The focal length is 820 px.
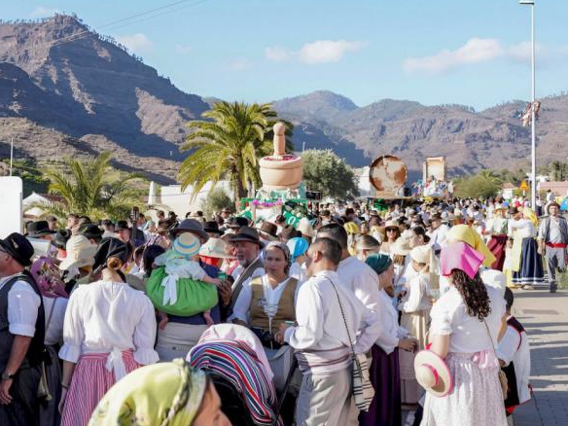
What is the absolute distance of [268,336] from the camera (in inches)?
257

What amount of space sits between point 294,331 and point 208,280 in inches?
31.6

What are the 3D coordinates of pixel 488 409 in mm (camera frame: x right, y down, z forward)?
(1334, 1290, 5527)

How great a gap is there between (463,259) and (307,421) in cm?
163

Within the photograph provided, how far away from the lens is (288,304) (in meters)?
6.59

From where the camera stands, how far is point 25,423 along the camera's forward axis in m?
6.05

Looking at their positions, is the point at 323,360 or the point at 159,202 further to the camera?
the point at 159,202

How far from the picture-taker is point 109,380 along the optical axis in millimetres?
5658

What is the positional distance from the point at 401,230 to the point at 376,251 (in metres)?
4.72

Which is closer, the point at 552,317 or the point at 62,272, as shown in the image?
the point at 62,272

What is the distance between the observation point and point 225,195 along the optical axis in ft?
156

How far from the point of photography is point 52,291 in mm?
6601

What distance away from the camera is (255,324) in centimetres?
661

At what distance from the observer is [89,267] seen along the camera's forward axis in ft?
24.5

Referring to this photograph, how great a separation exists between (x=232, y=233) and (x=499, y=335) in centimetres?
371

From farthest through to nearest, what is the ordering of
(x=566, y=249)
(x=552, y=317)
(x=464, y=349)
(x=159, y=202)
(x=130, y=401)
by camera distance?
(x=159, y=202) → (x=566, y=249) → (x=552, y=317) → (x=464, y=349) → (x=130, y=401)

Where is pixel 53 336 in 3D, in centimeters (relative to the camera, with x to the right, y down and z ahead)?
(-179, 95, 624)

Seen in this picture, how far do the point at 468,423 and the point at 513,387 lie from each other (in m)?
1.81

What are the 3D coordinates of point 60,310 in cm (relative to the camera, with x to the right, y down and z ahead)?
(-174, 76, 630)

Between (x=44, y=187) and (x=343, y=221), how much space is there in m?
61.6

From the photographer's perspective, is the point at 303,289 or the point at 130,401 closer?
the point at 130,401

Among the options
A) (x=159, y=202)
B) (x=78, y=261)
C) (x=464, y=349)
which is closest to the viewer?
(x=464, y=349)

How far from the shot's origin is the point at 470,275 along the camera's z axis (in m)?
5.46
